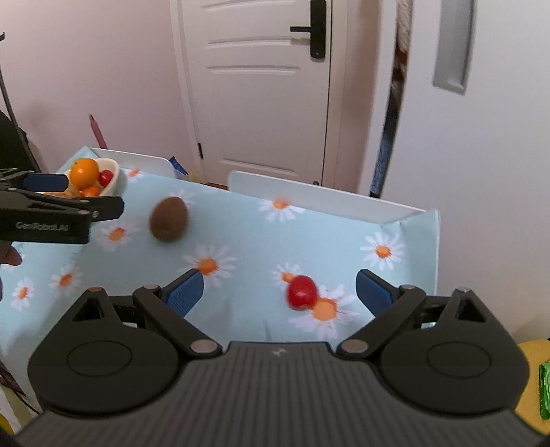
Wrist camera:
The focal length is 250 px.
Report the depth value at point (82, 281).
Around 243 millimetres.
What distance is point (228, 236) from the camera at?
Around 305 millimetres.
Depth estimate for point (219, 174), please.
Around 1597 millimetres.
